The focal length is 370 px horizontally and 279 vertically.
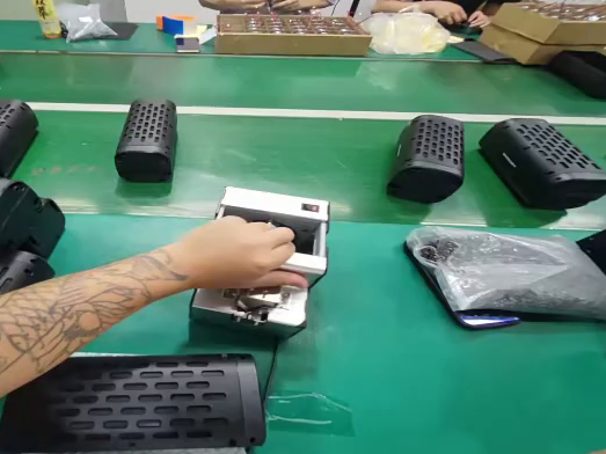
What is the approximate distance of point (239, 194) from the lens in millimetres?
428

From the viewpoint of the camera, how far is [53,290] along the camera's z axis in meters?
0.25

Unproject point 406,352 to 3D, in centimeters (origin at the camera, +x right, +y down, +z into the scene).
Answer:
(11.5, 19.9, 50.5)

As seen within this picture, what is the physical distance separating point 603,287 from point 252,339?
0.46m

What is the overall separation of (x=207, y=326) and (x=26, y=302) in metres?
0.26

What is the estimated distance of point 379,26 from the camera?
120.6 centimetres

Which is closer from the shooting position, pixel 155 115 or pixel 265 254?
pixel 265 254

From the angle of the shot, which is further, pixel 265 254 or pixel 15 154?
pixel 15 154

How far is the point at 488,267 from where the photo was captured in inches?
22.35

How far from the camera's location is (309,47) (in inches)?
45.08

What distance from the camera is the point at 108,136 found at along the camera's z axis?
0.69 meters

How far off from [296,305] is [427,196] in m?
0.39

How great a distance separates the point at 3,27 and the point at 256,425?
148.4 centimetres

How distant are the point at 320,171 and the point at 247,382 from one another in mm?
525

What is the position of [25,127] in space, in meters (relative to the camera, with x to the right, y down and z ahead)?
(-0.539, -0.263, 0.593)

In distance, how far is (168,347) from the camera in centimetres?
43.7

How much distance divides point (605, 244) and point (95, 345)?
79.2 cm

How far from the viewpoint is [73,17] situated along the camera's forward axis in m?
1.03

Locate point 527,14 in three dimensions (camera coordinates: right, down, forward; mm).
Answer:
(624, -823, 1238)

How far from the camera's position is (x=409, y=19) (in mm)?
1189

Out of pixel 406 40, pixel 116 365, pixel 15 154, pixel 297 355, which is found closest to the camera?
pixel 116 365

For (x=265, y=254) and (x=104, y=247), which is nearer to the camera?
(x=265, y=254)

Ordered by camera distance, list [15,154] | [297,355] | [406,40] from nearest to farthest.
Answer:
[297,355]
[15,154]
[406,40]
